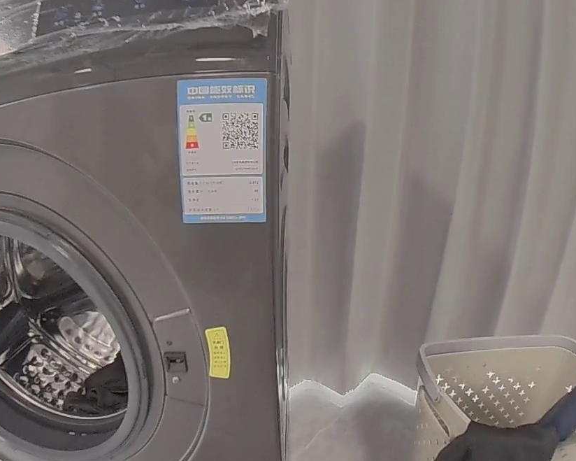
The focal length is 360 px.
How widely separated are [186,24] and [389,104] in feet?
2.129

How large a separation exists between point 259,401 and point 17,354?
553mm

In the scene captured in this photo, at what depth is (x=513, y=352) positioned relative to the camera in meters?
0.581

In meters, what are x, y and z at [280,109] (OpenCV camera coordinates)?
(-0.006, -0.094, 0.286)

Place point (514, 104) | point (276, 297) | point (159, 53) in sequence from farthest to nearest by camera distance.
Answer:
1. point (514, 104)
2. point (276, 297)
3. point (159, 53)

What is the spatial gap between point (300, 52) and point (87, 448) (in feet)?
2.721

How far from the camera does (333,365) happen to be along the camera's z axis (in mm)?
945

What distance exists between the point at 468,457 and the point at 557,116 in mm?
860

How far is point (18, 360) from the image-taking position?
57.9cm

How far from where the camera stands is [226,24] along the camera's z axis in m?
0.254

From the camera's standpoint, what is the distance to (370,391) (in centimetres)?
97.8

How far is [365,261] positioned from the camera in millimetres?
876

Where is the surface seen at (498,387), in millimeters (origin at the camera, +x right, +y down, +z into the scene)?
(416, 292, 595)

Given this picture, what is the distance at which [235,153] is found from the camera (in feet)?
0.930

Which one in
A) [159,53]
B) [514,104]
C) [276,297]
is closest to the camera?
[159,53]

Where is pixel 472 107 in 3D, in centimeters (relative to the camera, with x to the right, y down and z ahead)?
(39.8, -29.2, 75.8)

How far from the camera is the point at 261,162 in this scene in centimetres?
28.5

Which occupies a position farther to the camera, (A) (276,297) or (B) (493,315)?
(B) (493,315)

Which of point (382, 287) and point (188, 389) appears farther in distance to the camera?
point (382, 287)

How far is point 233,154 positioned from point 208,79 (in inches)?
2.32

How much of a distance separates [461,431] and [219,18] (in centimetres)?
50.5

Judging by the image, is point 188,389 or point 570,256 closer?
point 188,389

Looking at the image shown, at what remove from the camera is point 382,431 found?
31.57 inches
